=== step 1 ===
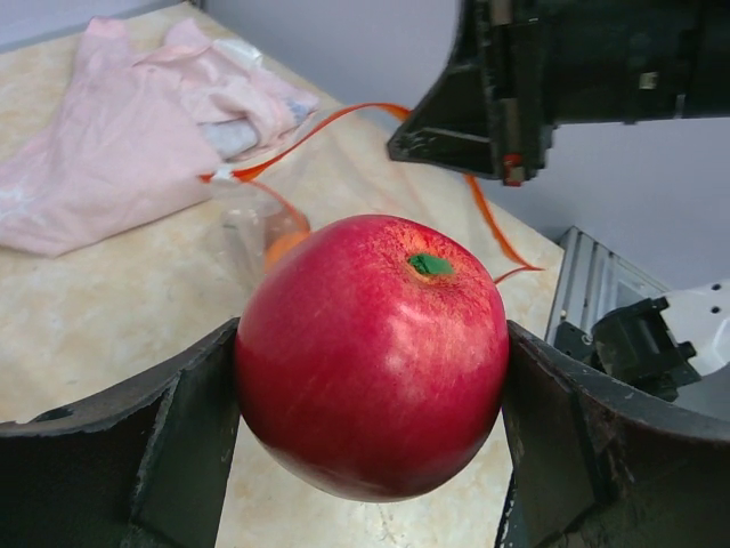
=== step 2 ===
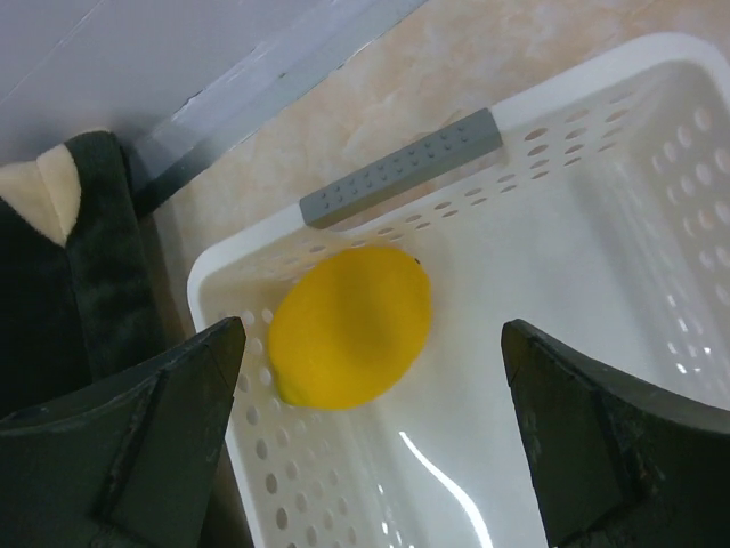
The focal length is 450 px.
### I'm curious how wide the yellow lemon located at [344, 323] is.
about 7.7 cm

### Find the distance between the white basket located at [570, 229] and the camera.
about 21.4 cm

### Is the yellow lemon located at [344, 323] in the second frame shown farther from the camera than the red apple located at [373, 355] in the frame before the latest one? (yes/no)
yes

